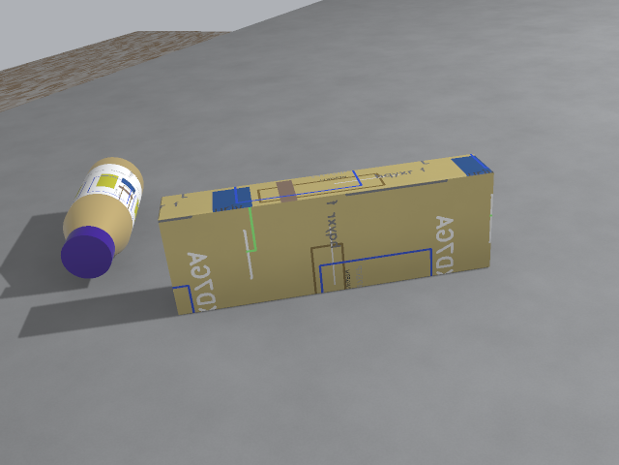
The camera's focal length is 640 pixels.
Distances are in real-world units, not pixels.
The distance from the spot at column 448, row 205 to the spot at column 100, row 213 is 0.216 meters.
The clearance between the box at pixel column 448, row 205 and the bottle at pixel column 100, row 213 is 0.042 meters.
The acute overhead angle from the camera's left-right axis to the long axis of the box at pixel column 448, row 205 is 8 deg.
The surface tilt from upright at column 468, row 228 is 0 deg.
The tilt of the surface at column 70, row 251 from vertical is 0 deg.
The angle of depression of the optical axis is 27 deg.
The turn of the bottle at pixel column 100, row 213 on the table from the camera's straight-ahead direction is 4 deg.
